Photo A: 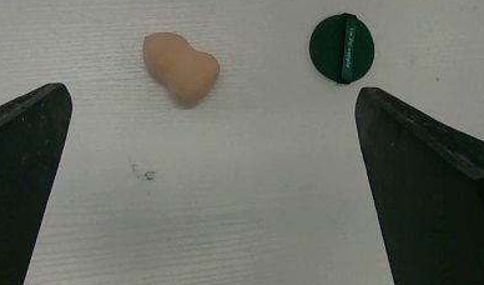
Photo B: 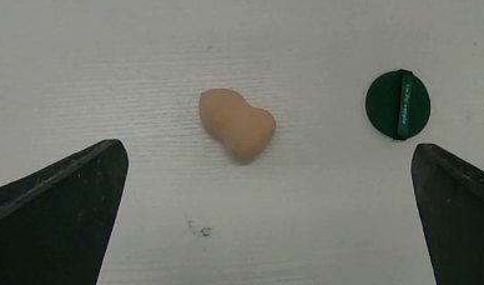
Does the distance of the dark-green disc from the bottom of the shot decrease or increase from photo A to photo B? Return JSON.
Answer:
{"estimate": "decrease"}
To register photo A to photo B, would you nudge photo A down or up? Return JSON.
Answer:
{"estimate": "down"}
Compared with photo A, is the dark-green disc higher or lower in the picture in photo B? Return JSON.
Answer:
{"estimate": "lower"}
